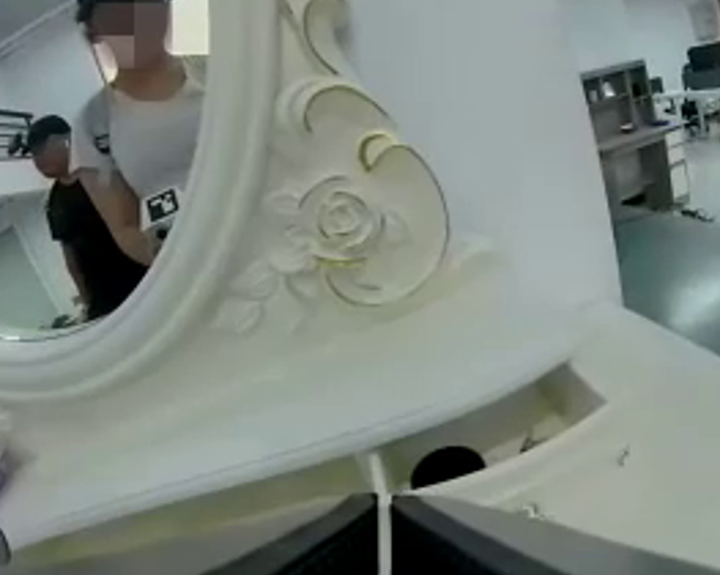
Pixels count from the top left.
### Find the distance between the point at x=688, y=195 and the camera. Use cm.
297.7 cm

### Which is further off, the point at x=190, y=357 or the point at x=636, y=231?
The point at x=636, y=231

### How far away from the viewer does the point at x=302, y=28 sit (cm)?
27.0 cm

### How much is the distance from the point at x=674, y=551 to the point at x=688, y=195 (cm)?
402.9 cm

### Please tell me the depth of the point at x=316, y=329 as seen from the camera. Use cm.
34.3 cm

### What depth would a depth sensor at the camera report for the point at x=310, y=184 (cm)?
30.7 cm

